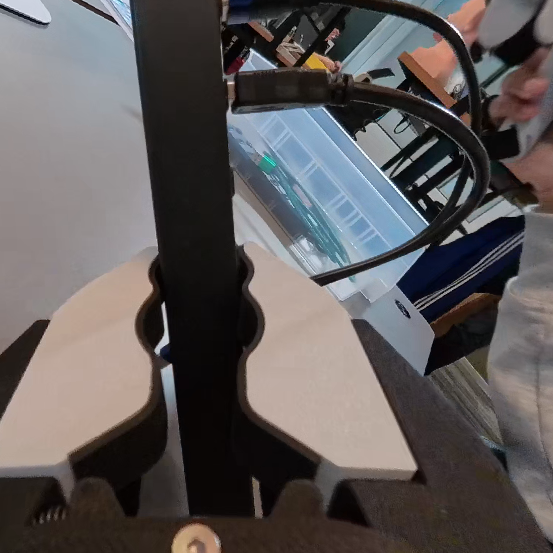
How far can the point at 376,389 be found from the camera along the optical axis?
81 mm

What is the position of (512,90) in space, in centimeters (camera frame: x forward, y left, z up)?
(33.5, -16.7, 13.7)

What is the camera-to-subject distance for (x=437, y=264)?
89.16 inches

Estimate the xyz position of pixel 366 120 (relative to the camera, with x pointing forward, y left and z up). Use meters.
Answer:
(3.514, -0.693, 1.277)

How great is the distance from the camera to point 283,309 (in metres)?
0.10

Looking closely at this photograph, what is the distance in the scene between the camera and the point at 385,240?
44.8 centimetres

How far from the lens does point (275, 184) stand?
47.2cm

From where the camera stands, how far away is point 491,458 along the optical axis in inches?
2.87

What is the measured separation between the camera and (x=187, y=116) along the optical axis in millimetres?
97

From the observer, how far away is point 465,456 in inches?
2.84

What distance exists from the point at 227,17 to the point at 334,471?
0.10 meters

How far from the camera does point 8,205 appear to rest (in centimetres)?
18.5

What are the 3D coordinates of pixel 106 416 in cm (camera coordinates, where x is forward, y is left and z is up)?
(6.7, 3.0, -2.5)
